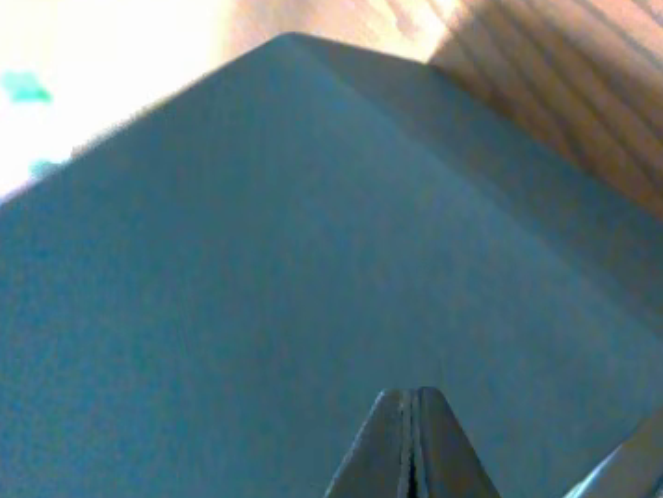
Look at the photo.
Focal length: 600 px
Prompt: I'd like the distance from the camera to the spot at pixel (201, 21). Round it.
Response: approximately 20in

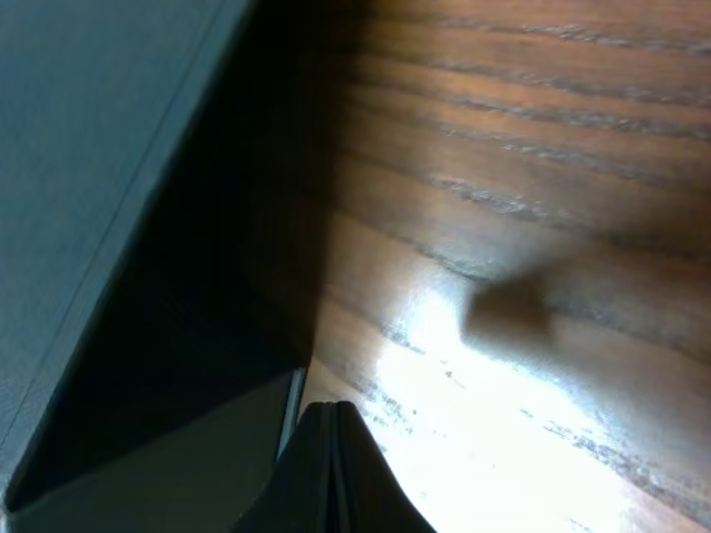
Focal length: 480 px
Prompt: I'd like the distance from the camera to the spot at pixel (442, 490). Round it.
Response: approximately 5in

